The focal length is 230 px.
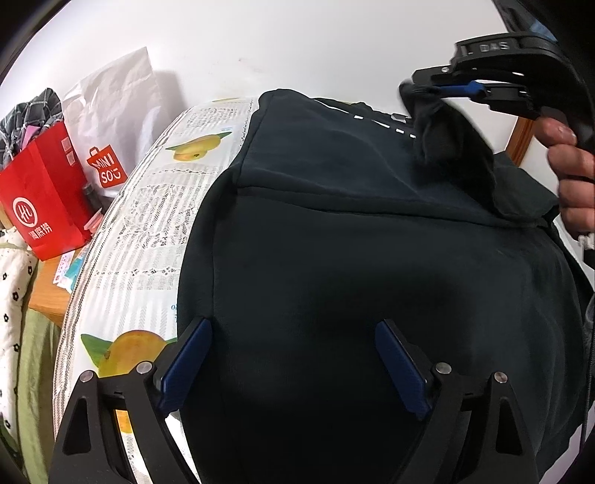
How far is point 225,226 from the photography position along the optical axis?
0.470ft

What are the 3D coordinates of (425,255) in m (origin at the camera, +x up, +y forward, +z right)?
(0.001, 0.144, 0.095)

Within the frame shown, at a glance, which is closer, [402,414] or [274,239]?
[402,414]

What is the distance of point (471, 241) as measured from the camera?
162 millimetres

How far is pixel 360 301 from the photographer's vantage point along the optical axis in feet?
0.398

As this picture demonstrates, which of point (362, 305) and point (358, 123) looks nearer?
point (362, 305)

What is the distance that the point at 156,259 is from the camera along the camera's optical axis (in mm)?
137

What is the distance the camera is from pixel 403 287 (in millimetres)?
128

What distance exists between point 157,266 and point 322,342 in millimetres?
115

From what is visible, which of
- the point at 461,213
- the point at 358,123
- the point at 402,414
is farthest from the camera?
the point at 358,123

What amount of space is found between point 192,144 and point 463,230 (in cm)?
31.0

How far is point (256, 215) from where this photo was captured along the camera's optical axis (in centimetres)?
15.0

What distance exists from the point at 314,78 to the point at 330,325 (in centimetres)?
48.0

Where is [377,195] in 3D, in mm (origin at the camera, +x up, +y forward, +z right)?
(51, 173, 69)

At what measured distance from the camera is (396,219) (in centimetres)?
16.3

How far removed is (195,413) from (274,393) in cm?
3.9

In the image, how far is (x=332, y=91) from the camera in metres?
0.389

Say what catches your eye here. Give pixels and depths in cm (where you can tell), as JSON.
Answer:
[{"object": "desk", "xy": [149, 230], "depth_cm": 15.3}, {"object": "red paper bag", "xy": [48, 197]}, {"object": "crumpled white bag", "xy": [119, 96]}]
